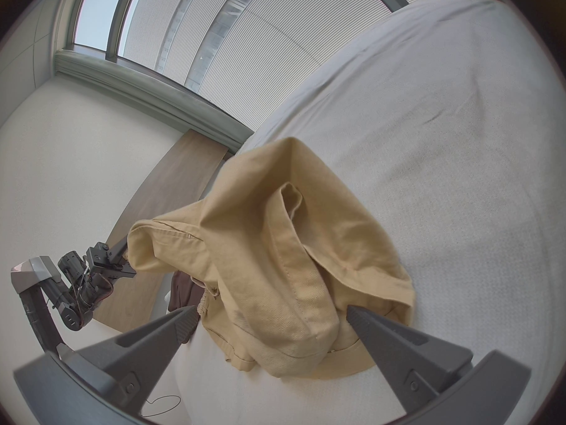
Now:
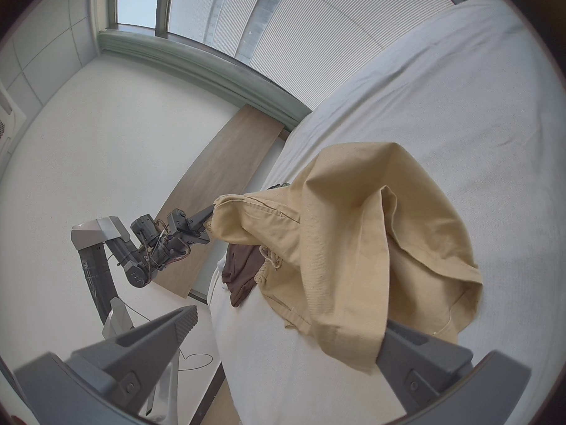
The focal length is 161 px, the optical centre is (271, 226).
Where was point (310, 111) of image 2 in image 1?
[252, 133]
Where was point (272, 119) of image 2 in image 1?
[215, 143]
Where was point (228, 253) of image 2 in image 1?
[173, 286]
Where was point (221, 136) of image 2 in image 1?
[164, 162]
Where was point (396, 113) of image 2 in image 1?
[319, 121]
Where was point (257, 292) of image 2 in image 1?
[201, 325]
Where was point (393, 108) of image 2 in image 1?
[317, 116]
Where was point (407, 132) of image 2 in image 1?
[328, 136]
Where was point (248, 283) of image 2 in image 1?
[193, 316]
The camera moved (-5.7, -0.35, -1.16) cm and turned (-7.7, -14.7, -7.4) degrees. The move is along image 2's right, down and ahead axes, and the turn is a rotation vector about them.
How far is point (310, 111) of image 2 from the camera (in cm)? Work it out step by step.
Same point in image 1: (252, 133)
Lens distortion: too large to triangulate
Depth ≈ 106.8 cm
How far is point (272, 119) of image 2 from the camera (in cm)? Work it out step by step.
Same point in image 1: (215, 143)
Lens distortion: too large to triangulate
Depth ≈ 123.0 cm
